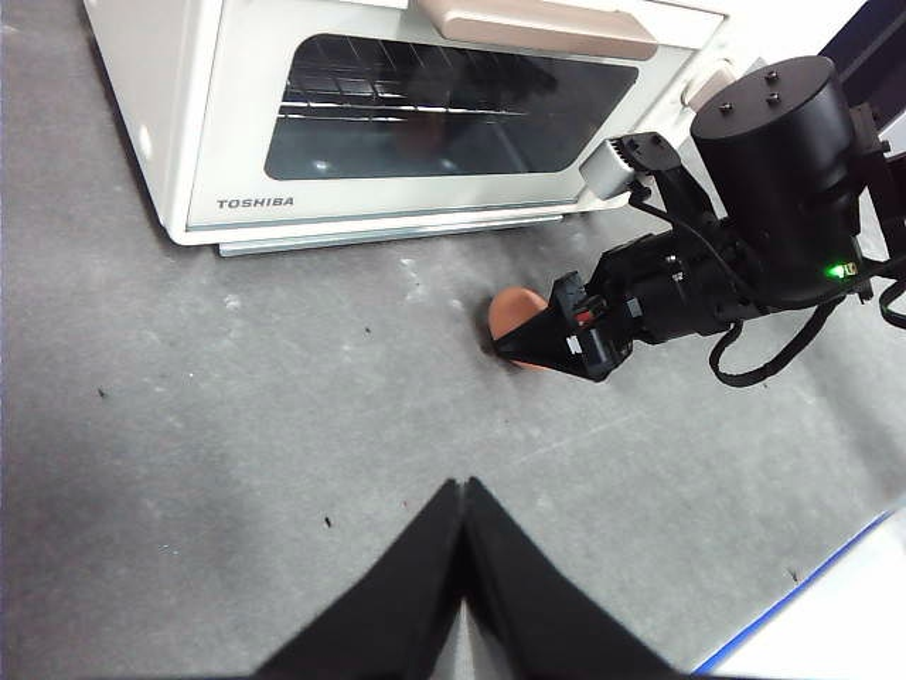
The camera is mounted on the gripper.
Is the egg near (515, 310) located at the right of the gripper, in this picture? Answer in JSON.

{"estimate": true}

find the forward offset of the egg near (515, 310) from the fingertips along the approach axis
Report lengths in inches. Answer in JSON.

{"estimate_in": 11.8}

